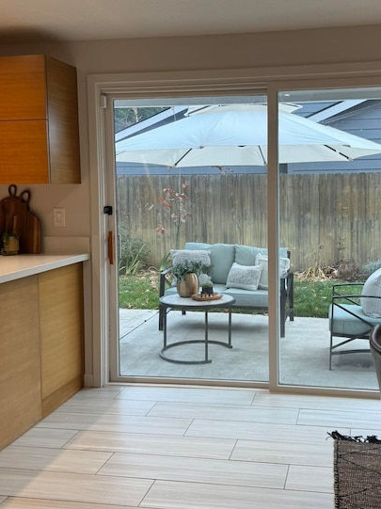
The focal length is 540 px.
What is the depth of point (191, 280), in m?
3.770
